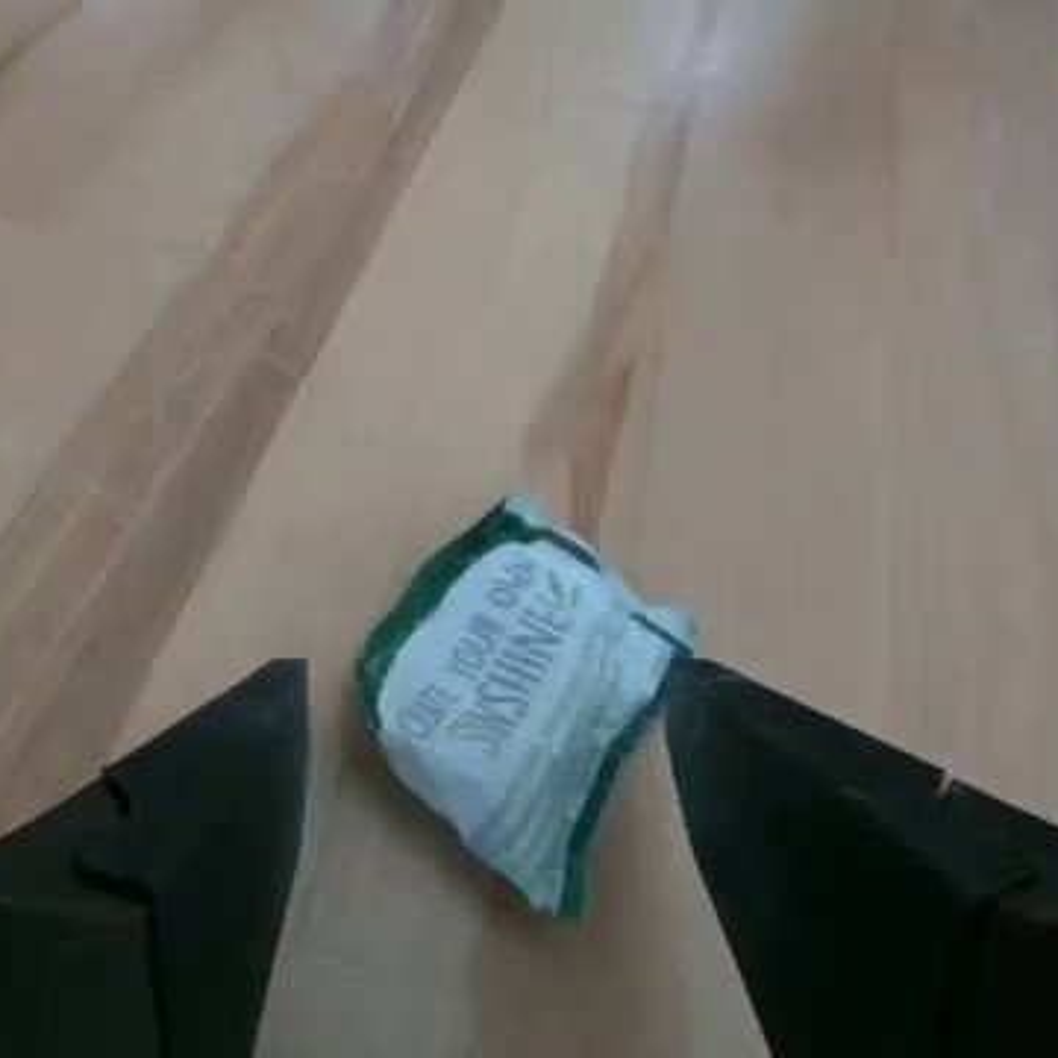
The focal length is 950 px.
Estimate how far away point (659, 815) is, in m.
0.114
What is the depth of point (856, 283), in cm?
18.1
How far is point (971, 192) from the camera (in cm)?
20.8
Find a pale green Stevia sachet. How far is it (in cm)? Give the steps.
Position in the image: (521, 650)
Edge pixels: (400, 603), (619, 767)
Span in pixels = sqrt((619 - 400)^2 + (767 - 603)^2) = 274 px
True span: about 3.3 cm
Distance = focal length * true span / span in pixels = 950 * 3.3 / 274 = 11.4 cm
